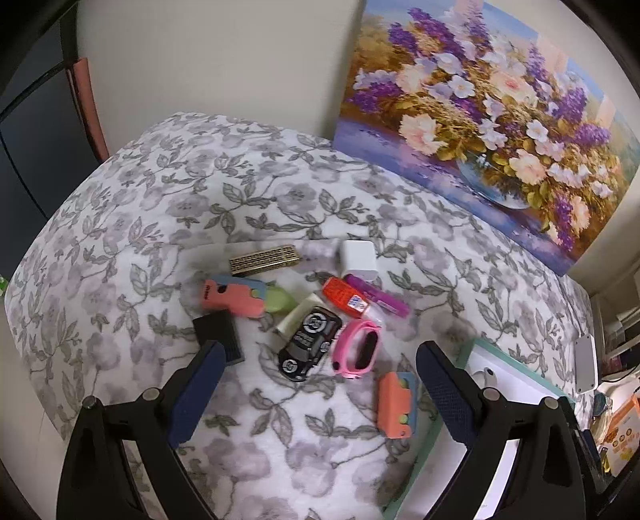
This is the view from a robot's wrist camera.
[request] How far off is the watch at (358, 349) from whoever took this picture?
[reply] 0.252 meters.
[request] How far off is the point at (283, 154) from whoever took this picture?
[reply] 0.410 meters.
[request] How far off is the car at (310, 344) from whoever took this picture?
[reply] 0.198 meters.
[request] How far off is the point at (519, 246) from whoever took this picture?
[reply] 0.375 meters.
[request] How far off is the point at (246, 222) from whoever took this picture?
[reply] 0.321 meters.
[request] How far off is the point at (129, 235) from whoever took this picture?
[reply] 0.289 meters.
